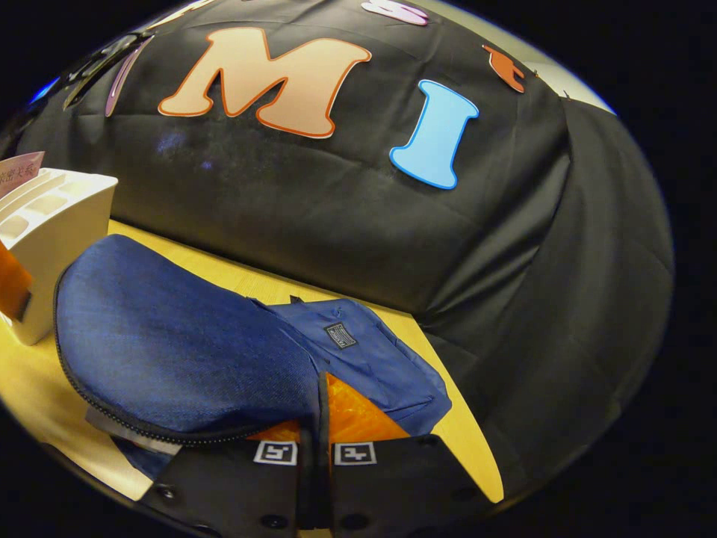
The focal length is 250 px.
Prompt: So is pixel x=269, y=168 further from the camera than 0.63 m, would you say? Write 1 for yes and 0 for no.
Response: 0

Prompt: Depth of pixel x=475, y=220 from the viewer (m)? No need to be exact.
Response: Approximately 0.50 m

Prompt: So which is further, pixel x=319, y=101 or pixel x=449, y=310?
Response: Pixel x=449, y=310

Prompt: What distance separates pixel x=350, y=438 from the camera (m)? No need to be exact.
Response: Approximately 0.08 m

